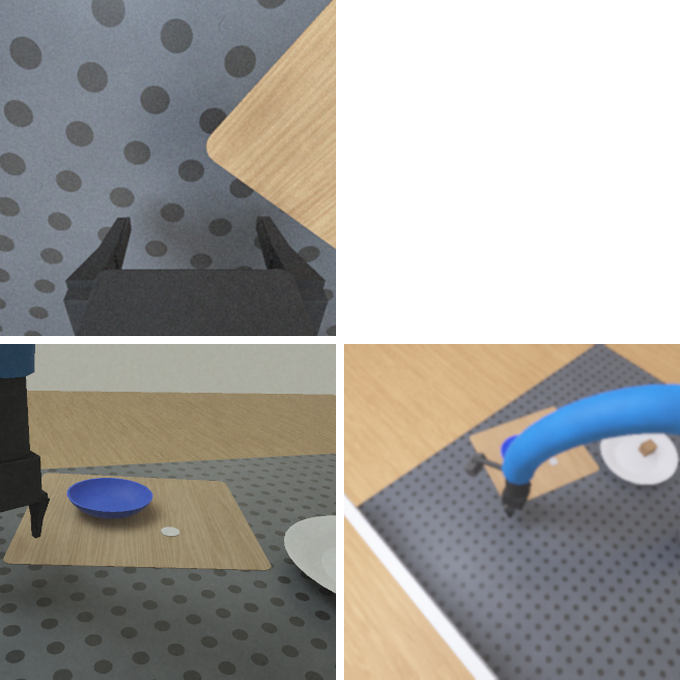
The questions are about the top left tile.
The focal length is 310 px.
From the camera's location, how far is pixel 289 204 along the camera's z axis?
18.4 centimetres

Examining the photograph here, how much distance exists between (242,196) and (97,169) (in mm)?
87

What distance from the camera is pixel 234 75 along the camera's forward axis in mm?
149

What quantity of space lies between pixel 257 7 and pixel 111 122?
0.09m

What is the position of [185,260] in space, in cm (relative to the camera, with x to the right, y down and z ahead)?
(1.2, 6.3, 21.3)

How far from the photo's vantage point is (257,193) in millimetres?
182

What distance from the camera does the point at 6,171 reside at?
0.605ft

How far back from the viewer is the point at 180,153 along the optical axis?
0.564 feet

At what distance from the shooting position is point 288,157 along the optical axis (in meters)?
0.17

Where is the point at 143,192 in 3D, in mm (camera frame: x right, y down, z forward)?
(-15, 15, 187)

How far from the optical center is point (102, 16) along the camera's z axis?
0.14m

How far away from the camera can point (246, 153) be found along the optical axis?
169 millimetres

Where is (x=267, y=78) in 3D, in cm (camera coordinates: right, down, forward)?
(4.9, -4.4, 14.8)

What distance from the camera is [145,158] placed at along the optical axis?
17.5 centimetres
